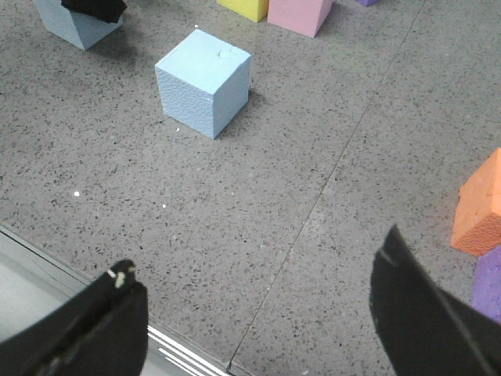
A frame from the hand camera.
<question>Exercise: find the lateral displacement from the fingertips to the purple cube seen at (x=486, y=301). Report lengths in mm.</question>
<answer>Probably 162 mm to the right.</answer>
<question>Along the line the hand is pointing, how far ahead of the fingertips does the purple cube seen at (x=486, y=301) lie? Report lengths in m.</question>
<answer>0.126 m more.</answer>
